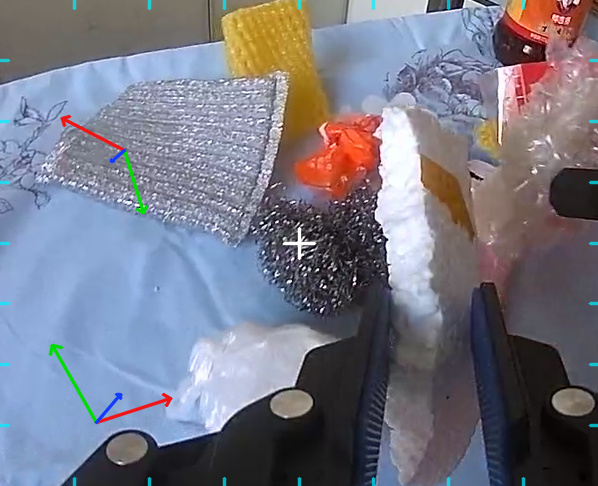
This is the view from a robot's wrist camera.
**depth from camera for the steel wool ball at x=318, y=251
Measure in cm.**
Approximately 20.5 cm

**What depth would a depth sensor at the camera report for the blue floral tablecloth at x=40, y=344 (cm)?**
Approximately 21.9 cm

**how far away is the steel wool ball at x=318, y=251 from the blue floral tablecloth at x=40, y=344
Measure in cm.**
Approximately 13.1 cm

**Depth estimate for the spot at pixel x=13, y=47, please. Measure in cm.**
Approximately 65.4 cm

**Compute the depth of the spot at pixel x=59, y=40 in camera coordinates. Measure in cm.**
Approximately 70.4 cm

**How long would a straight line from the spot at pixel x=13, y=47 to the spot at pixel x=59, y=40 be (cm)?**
Approximately 7.5 cm

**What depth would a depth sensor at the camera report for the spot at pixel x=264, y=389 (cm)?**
Approximately 16.9 cm

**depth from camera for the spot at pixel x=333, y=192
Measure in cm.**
Approximately 24.5 cm

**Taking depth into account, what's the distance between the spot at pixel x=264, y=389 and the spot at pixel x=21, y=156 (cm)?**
Approximately 20.8 cm

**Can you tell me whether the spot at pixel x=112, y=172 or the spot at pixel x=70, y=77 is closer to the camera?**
The spot at pixel x=112, y=172

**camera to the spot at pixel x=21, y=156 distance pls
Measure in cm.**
Approximately 28.2 cm

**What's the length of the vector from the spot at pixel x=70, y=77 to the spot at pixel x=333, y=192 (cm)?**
Approximately 20.0 cm

